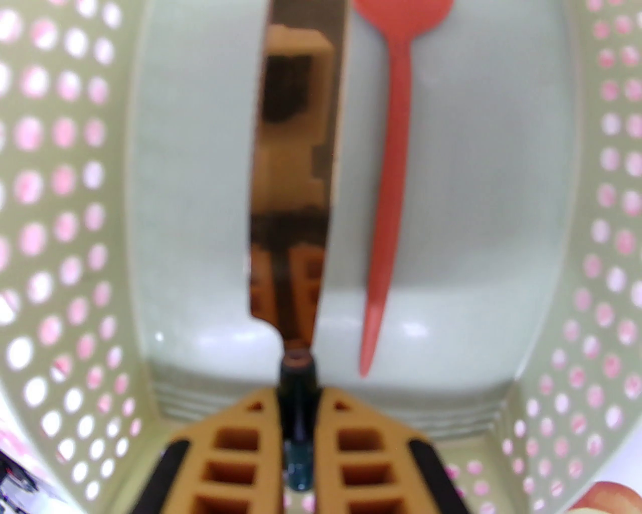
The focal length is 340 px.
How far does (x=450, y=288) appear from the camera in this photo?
0.407 feet

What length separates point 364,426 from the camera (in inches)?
2.63

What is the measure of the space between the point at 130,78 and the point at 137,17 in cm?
2.7

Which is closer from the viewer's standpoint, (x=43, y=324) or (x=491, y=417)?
(x=43, y=324)

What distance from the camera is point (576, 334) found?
0.100 metres

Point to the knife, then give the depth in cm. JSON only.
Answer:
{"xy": [293, 176], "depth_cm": 6.5}

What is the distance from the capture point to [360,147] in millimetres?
112

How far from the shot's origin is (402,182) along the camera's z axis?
11.1 centimetres

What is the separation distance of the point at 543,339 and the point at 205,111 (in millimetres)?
179

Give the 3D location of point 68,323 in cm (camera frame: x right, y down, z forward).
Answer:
(-7.8, 2.7, 8.8)

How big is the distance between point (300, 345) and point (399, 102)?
3.24 inches

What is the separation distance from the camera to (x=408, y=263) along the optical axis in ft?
0.400

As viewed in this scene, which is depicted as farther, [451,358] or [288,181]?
[451,358]

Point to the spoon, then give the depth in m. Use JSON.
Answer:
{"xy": [396, 125], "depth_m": 0.104}

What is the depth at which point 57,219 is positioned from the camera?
81mm

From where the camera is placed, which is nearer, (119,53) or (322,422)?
(322,422)

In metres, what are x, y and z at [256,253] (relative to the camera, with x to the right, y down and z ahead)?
(-0.009, 0.002, 0.070)

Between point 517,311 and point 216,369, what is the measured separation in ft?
0.458

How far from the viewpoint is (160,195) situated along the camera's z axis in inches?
4.74
